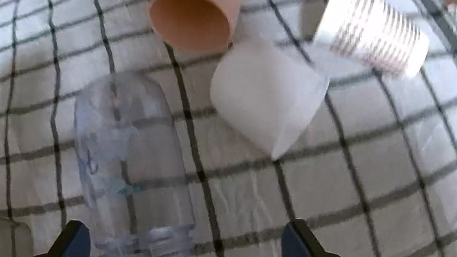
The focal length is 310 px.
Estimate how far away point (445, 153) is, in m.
0.191
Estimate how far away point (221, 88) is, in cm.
19.8
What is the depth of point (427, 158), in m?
0.193
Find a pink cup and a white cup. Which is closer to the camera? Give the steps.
Pink cup: at (195, 9), depth: about 25.8 cm
White cup: at (267, 94), depth: about 17.7 cm
Compare the depths: 17.7 < 25.8
Closer: white cup
